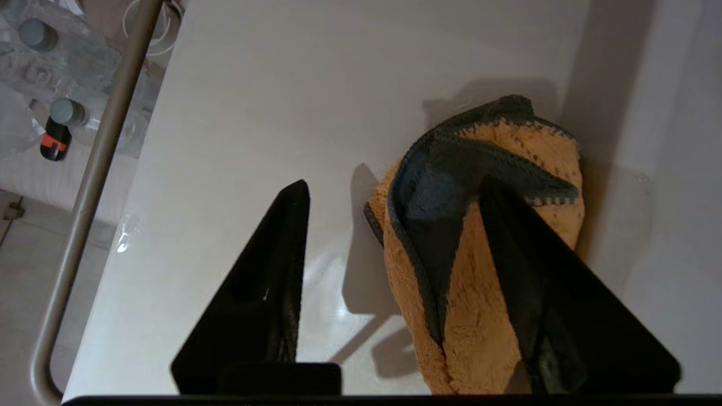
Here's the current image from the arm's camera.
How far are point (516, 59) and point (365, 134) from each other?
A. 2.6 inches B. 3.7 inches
B. 3.7 inches
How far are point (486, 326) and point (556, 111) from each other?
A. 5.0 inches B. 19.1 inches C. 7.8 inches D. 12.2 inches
A. 5.0 inches
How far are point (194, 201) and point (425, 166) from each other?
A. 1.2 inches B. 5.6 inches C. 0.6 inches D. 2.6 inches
B. 5.6 inches
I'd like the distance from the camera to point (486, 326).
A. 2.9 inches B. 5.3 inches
B. 5.3 inches
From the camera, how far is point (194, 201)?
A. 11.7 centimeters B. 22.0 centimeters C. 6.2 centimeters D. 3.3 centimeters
B. 22.0 centimeters
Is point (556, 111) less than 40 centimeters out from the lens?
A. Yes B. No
A. Yes
